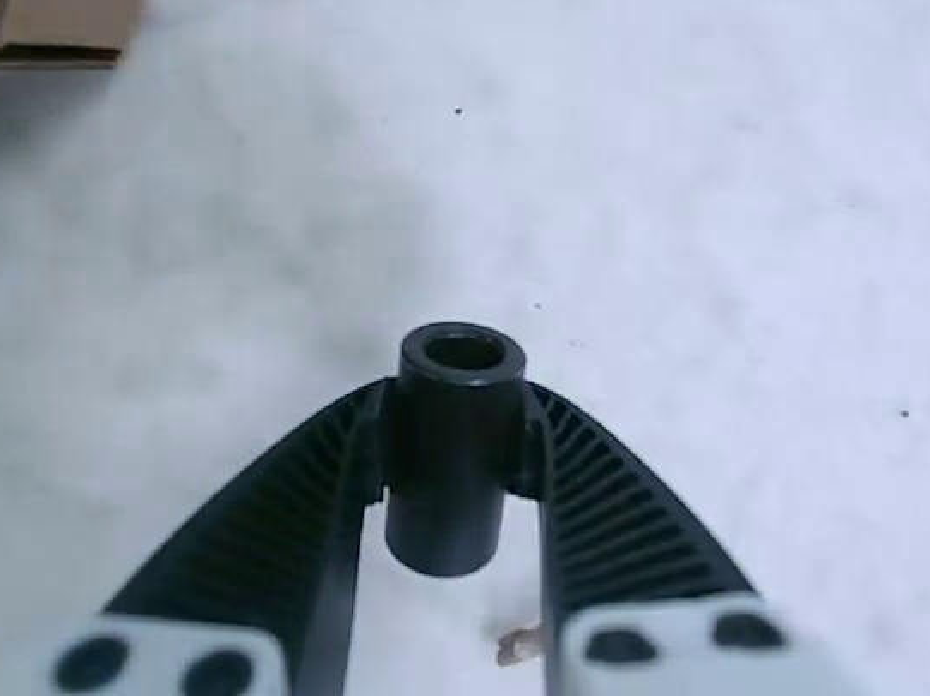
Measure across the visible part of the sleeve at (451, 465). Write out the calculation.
True size ~ 4.1 cm
Edges: (443, 577), (462, 322)
Size in pixels = sqrt((462 - 443)**2 + (577 - 322)**2) = 256 px
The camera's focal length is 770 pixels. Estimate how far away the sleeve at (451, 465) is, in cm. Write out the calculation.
Distance from the camera = focal length * true size / size in pixels = 770 * 4.1 / 256 = 12.3 cm
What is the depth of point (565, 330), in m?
0.14
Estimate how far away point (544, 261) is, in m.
0.14
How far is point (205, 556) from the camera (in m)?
0.09
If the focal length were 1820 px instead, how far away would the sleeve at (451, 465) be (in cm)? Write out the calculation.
Distance from the camera = focal length * true size / size in pixels = 1820 * 4.1 / 256 = 29.1 cm
